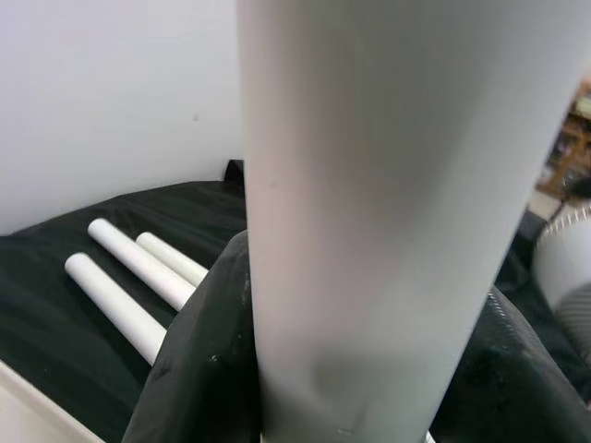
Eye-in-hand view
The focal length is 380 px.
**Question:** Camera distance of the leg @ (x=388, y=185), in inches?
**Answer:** Estimated at 1.9 in.

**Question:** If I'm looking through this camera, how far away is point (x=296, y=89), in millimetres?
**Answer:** That's 47 mm.

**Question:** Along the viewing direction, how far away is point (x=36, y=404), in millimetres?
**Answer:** It's about 317 mm away.

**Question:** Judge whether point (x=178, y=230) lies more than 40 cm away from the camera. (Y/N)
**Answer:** Y

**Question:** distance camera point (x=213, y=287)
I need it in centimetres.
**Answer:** About 6.6 cm from the camera.

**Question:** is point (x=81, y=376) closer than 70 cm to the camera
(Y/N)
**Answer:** Y

